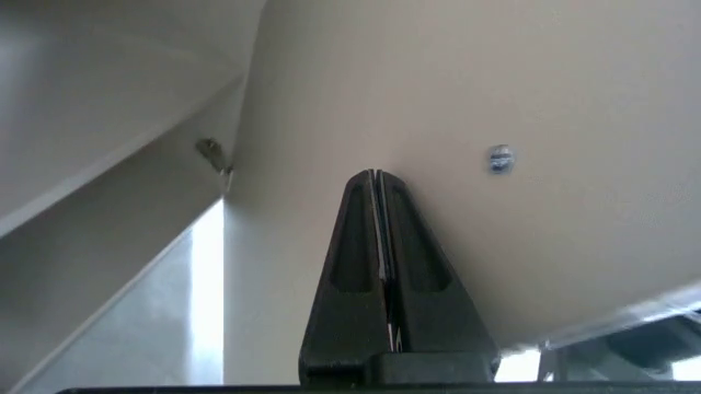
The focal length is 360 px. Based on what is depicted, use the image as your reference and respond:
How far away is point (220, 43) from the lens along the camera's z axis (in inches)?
17.66

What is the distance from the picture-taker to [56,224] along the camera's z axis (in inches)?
20.33

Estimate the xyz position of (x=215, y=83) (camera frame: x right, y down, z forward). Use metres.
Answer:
(-0.170, -0.151, 0.452)

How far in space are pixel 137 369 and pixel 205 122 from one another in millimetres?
422

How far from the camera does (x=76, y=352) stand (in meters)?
0.562

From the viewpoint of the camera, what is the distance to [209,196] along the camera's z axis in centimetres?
61.8

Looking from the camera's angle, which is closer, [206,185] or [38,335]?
[38,335]

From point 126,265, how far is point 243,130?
0.274m

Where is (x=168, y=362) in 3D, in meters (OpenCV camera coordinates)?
(-0.309, 0.276, 0.606)

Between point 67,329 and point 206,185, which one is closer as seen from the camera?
point 67,329

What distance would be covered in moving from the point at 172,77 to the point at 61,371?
19.11 inches

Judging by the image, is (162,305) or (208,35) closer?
(208,35)

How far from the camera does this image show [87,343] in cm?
57.4

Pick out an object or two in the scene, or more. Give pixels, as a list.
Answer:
- door (548, 99)

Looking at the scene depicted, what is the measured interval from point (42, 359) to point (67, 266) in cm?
12.2

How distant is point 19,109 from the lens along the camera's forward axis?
1.086 ft

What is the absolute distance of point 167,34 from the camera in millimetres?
446

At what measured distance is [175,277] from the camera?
26.91 inches
